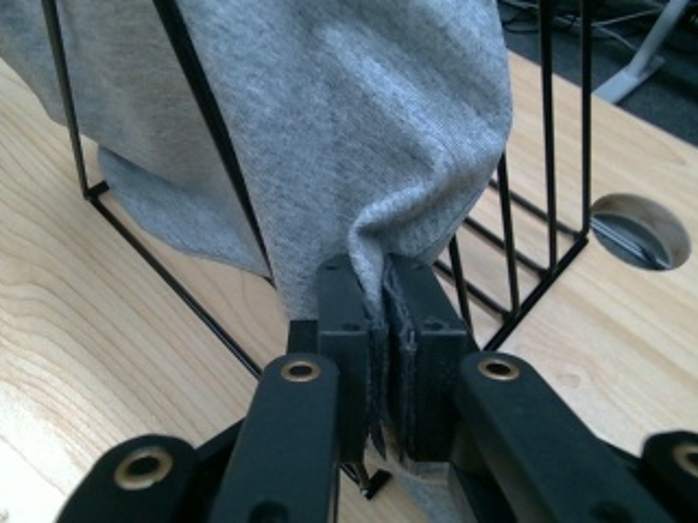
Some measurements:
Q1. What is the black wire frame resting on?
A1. The black wire frame is resting on a light wooden tabletop.

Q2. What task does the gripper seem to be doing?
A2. Moving grey fabric at a wire rack

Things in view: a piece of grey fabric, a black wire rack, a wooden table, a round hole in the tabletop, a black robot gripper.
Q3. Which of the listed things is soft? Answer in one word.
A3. Fabric

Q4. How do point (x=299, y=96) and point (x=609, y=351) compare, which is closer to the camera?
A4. Point (x=299, y=96)

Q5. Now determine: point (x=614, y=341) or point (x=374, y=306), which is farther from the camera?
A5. Point (x=614, y=341)

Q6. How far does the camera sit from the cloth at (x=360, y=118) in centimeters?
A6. 9.9 centimeters

